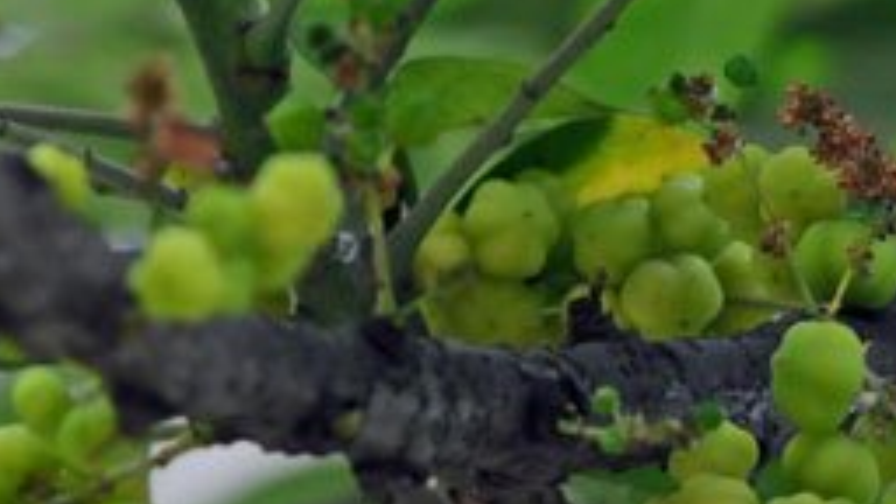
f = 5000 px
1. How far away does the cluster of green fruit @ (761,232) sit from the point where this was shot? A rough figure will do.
Around 91 cm
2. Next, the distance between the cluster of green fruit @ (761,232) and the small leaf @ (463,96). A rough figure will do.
Around 6 cm
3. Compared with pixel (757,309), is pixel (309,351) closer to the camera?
Yes
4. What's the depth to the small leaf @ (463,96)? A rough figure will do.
Around 93 cm
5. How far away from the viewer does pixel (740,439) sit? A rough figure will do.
Around 86 cm
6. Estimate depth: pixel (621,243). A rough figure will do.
Around 90 cm
